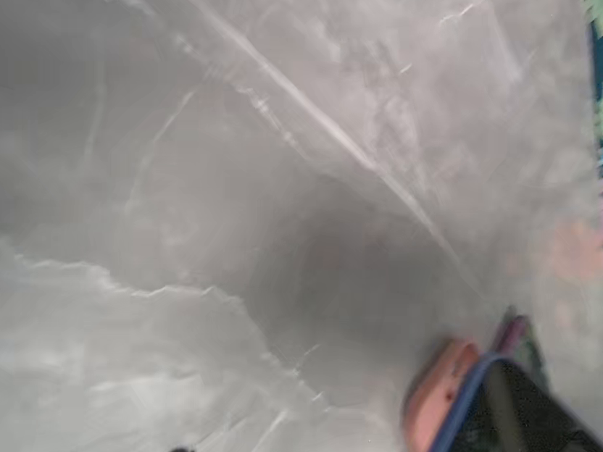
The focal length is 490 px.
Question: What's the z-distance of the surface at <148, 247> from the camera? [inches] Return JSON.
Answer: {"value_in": 6.9}

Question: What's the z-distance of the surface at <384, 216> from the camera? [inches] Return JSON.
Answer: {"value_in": 10.2}

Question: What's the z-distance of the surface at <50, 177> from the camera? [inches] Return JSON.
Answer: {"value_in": 6.1}

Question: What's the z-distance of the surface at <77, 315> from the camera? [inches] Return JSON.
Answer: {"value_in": 6.3}

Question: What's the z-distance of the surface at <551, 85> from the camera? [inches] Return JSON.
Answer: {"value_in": 17.5}

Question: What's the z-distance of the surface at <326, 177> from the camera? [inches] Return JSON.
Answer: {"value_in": 9.1}

